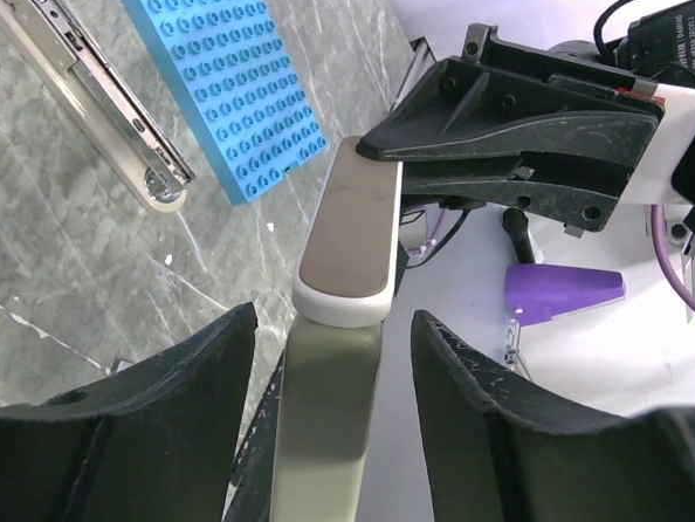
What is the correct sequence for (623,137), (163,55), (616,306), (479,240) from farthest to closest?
1. (616,306)
2. (479,240)
3. (163,55)
4. (623,137)

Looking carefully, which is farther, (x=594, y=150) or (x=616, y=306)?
(x=616, y=306)

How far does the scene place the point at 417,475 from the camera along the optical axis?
0.565 metres

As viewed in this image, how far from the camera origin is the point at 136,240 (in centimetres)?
31.0

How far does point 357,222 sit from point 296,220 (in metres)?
0.300

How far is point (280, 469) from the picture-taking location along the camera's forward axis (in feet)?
0.450

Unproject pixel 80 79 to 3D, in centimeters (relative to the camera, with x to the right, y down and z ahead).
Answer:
(-16.3, -11.1, 27.7)

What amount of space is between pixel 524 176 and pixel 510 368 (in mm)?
721

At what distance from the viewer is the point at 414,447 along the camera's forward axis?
566 millimetres

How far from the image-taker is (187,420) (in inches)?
3.51

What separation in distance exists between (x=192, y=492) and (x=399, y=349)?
0.482 metres

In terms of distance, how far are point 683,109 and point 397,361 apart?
414 millimetres

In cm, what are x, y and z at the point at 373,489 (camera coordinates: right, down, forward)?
(2.9, 24.8, 49.3)

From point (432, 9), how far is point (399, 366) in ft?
1.704

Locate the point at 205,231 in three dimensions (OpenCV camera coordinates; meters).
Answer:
(-0.110, -0.023, 0.355)

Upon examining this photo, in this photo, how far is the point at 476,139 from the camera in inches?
7.34

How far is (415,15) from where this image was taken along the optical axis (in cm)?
68.9

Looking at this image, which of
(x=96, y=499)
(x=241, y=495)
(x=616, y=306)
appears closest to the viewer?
(x=96, y=499)

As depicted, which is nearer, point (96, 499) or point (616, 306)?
point (96, 499)

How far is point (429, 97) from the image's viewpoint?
0.213 metres

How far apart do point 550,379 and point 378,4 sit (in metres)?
1.267

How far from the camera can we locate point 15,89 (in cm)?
26.2

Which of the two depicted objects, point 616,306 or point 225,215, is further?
point 616,306
